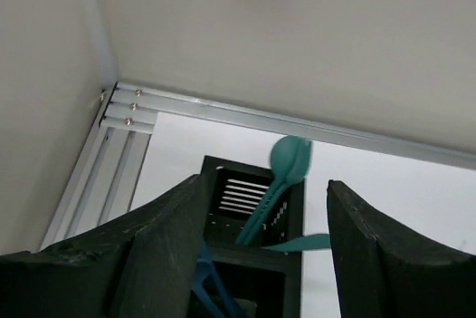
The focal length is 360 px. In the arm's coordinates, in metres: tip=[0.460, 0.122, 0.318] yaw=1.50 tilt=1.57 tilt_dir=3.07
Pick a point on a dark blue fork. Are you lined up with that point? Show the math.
Dark blue fork: at (207, 301)
Where the gripper would land if lowered straight down: (211, 305)
Error right in the image ~ -0.004 m
Error up in the image ~ 0.002 m
Image right, in the arm's axes = (cos(yaw), sin(yaw)) = (cos(1.50), sin(1.50)) = (0.071, 0.997)
Image up, in the arm's axes = (-sin(yaw), cos(yaw)) = (-0.997, 0.071)
Move = error right * image right + error up * image up = -0.004 * (0.071, 0.997) + 0.002 * (-0.997, 0.071) = (-0.002, -0.004) m
Target = tip + move = (0.460, 0.122) + (-0.002, -0.004) = (0.458, 0.118) m
Length of the move = sqrt((-0.002)**2 + (-0.004)**2) = 0.004 m
Lined up (within 0.02 m)? 0.004 < 0.02, so yes
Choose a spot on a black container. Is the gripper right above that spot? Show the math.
Black container: at (298, 226)
Where the gripper would land if lowered straight down: (211, 305)
Error right in the image ~ 0.071 m
Error up in the image ~ 0.074 m
Image right, in the arm's axes = (cos(yaw), sin(yaw)) = (cos(1.50), sin(1.50)) = (0.071, 0.997)
Image up, in the arm's axes = (-sin(yaw), cos(yaw)) = (-0.997, 0.071)
Move = error right * image right + error up * image up = 0.071 * (0.071, 0.997) + 0.074 * (-0.997, 0.071) = (-0.069, 0.076) m
Target = tip + move = (0.460, 0.122) + (-0.069, 0.076) = (0.391, 0.198) m
Length of the move = sqrt((-0.069)**2 + 0.076**2) = 0.103 m
Lined up (within 0.02 m)? 0.103 >= 0.02, so no
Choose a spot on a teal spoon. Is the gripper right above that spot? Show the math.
Teal spoon: at (289, 159)
Where the gripper would land if lowered straight down: (211, 305)
Error right in the image ~ 0.054 m
Error up in the image ~ 0.127 m
Image right, in the arm's axes = (cos(yaw), sin(yaw)) = (cos(1.50), sin(1.50)) = (0.071, 0.997)
Image up, in the arm's axes = (-sin(yaw), cos(yaw)) = (-0.997, 0.071)
Move = error right * image right + error up * image up = 0.054 * (0.071, 0.997) + 0.127 * (-0.997, 0.071) = (-0.123, 0.063) m
Target = tip + move = (0.460, 0.122) + (-0.123, 0.063) = (0.337, 0.185) m
Length of the move = sqrt((-0.123)**2 + 0.063**2) = 0.138 m
Lined up (within 0.02 m)? 0.138 >= 0.02, so no
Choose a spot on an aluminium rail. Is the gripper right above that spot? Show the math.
Aluminium rail: at (261, 120)
Where the gripper would land if lowered straight down: (211, 305)
Error right in the image ~ 0.056 m
Error up in the image ~ 0.324 m
Image right, in the arm's axes = (cos(yaw), sin(yaw)) = (cos(1.50), sin(1.50)) = (0.071, 0.997)
Image up, in the arm's axes = (-sin(yaw), cos(yaw)) = (-0.997, 0.071)
Move = error right * image right + error up * image up = 0.056 * (0.071, 0.997) + 0.324 * (-0.997, 0.071) = (-0.319, 0.079) m
Target = tip + move = (0.460, 0.122) + (-0.319, 0.079) = (0.141, 0.201) m
Length of the move = sqrt((-0.319)**2 + 0.079**2) = 0.329 m
Lined up (within 0.02 m)? 0.329 >= 0.02, so no
